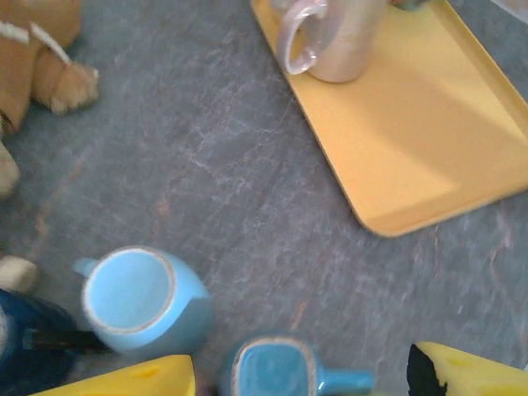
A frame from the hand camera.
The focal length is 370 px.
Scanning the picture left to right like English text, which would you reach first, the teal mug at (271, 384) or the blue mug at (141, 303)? the blue mug
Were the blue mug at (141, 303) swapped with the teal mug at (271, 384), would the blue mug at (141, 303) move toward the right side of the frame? yes
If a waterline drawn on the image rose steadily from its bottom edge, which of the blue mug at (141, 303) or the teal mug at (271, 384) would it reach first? the teal mug
